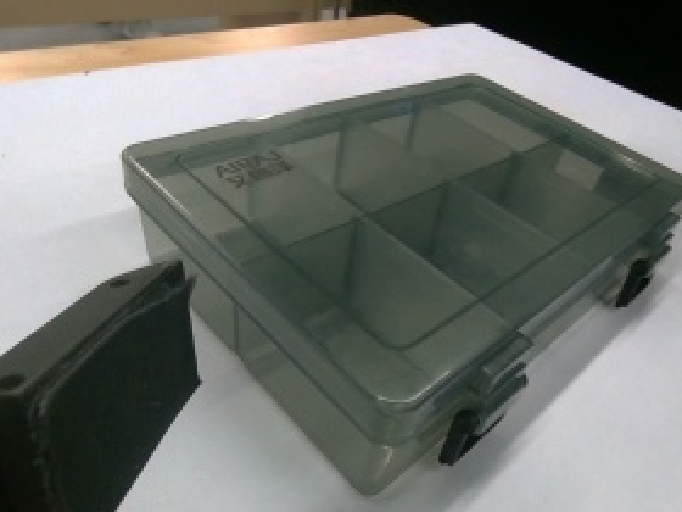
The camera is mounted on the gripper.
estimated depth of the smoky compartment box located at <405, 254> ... 16.3 centimeters
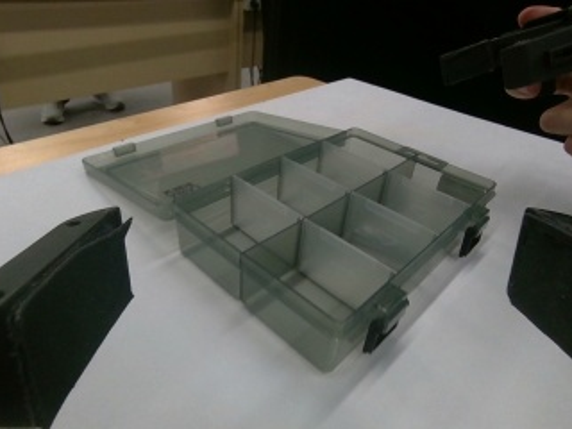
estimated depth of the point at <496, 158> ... 42.6 centimeters
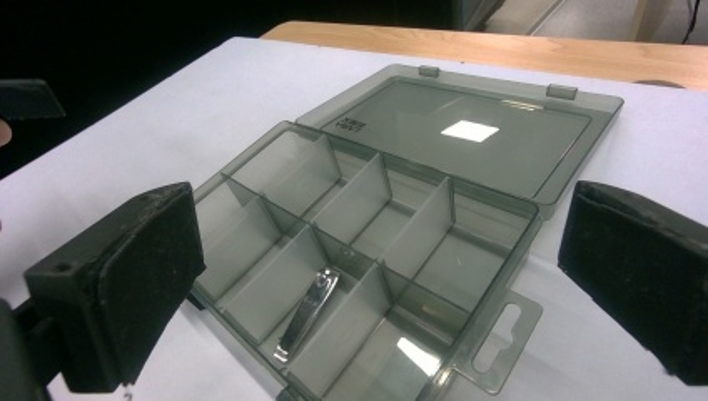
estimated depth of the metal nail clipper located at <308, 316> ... 20.1 centimeters
